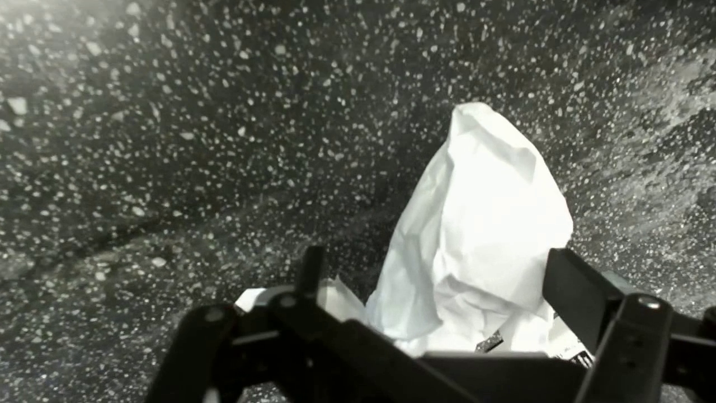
In the real scene, the paper at (491, 224) and the spot at (469, 294) are separated by 0.027 m, point to point.
The paper at (491, 224) appears at a camera distance of 0.148 m.
The actual distance between the spot at (259, 212) and the spot at (198, 313) is close to 0.075 m.
A straight line from the spot at (221, 188) to the spot at (66, 242) would be 0.065 m long.
